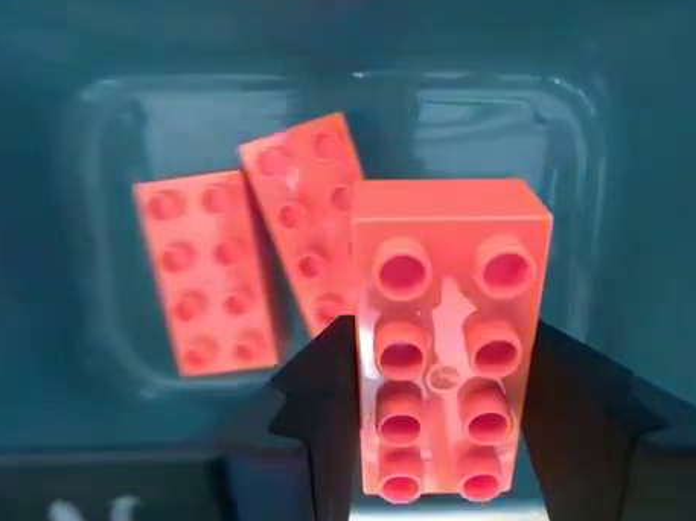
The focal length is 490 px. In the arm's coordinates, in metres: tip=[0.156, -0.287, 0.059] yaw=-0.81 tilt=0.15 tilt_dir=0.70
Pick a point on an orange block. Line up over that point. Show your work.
Orange block: pixel (448, 276)
Spot straight below the gripper: (428, 341)
Error right in the picture ~ 0.000 m
Error up in the picture ~ 0.022 m
Picture right, in the arm's axes = (cos(yaw), sin(yaw)) = (cos(-0.81), sin(-0.81)) = (0.689, -0.724)
Picture up, in the arm's axes = (-sin(yaw), cos(yaw)) = (0.724, 0.689)
Move = error right * picture right + error up * picture up = 0.000 * (0.689, -0.724) + 0.022 * (0.724, 0.689) = (0.016, 0.015) m
New position = tip + move = (0.156, -0.287) + (0.016, 0.015) = (0.172, -0.272) m
Length of the move = sqrt(0.016**2 + 0.015**2) = 0.022 m
Lined up before moving (within 0.02 m)? 0.022 >= 0.02, so no
